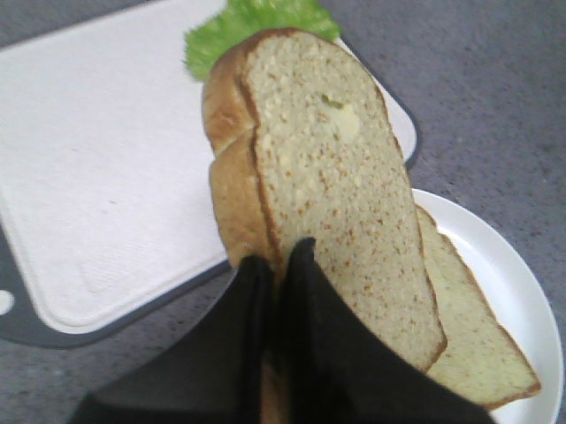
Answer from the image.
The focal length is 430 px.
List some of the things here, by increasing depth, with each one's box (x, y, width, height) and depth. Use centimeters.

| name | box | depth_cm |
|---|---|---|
| white round plate | [414, 190, 149, 234] | 28.5 |
| white cutting board | [0, 0, 226, 334] | 31.8 |
| green lettuce leaf | [186, 0, 154, 80] | 37.5 |

